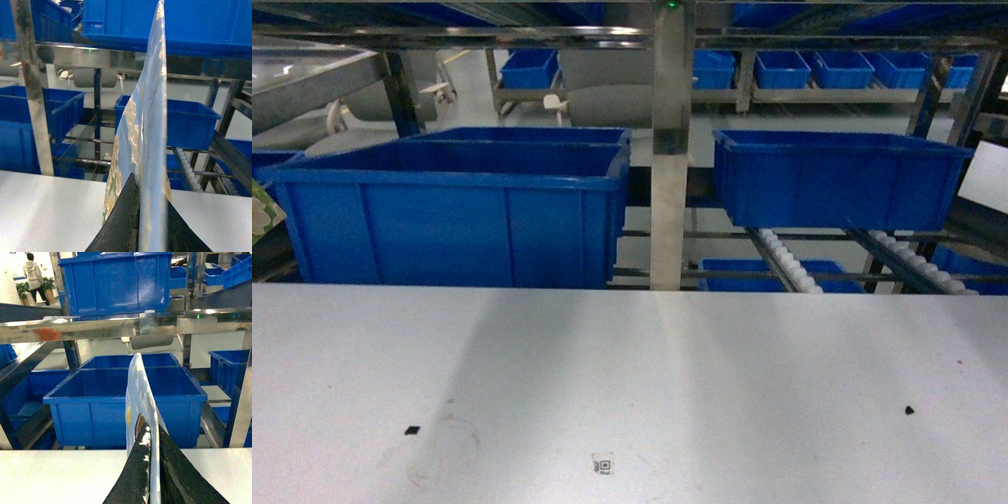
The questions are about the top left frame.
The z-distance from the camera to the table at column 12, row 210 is 18 in.
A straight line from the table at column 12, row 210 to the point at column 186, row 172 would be 22 in long.
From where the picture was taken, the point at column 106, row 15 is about 15 in away.
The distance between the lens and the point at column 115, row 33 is 15 in.
